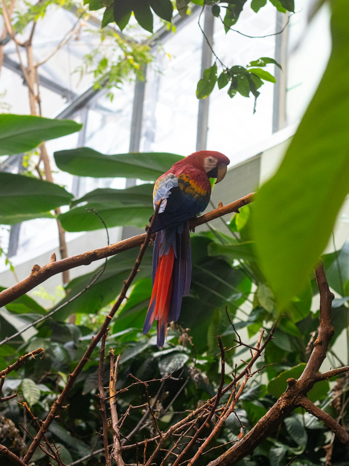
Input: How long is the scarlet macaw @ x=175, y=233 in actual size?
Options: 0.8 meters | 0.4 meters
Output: 0.8 meters
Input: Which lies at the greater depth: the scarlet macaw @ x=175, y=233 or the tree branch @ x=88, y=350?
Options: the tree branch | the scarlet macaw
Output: the scarlet macaw
